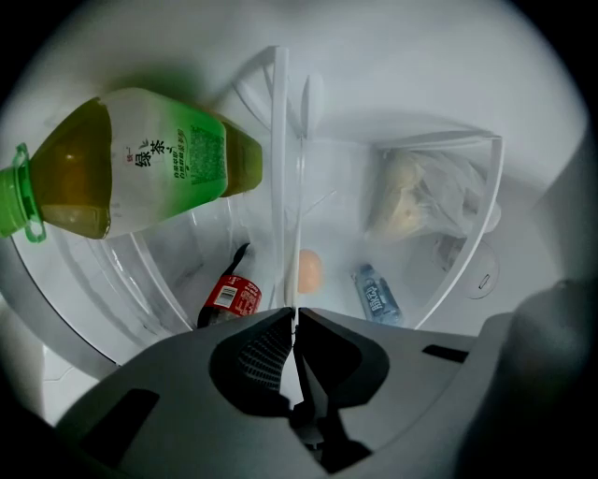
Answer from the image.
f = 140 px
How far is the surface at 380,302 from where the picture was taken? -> 29.1 cm
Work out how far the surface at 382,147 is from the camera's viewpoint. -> 25.5 cm
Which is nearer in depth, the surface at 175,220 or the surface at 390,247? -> the surface at 175,220
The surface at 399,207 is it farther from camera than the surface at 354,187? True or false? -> false
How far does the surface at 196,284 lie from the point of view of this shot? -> 36.6 cm
